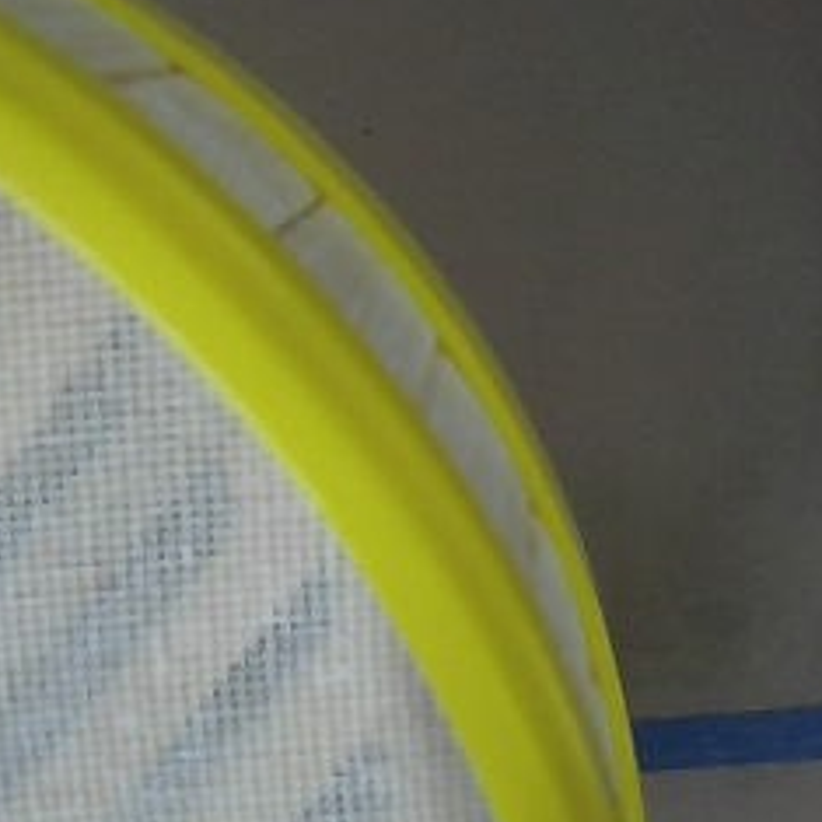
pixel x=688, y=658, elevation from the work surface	0.0cm
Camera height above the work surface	27.3cm
